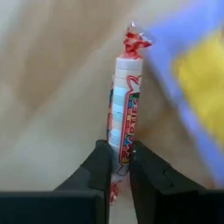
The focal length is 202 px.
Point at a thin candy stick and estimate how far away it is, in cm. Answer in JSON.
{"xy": [123, 106], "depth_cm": 8.8}
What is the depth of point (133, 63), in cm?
8.3
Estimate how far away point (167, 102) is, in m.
0.10
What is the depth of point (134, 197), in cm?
8.9
